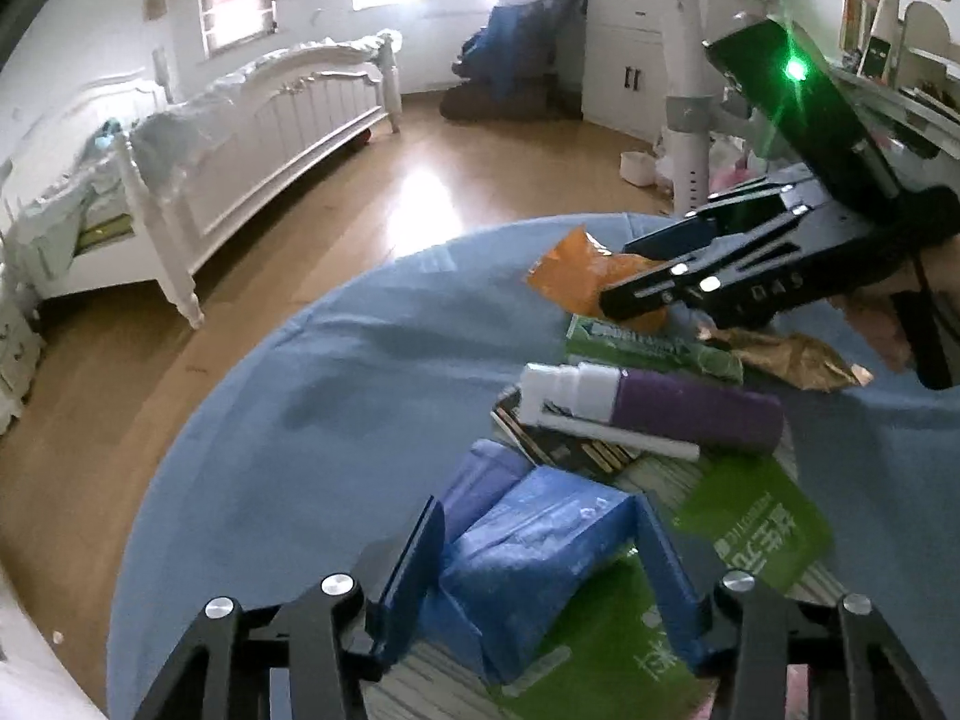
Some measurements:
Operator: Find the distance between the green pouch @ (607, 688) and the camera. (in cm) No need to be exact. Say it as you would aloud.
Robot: Eleven centimetres.
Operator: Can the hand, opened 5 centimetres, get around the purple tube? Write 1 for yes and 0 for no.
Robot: 1
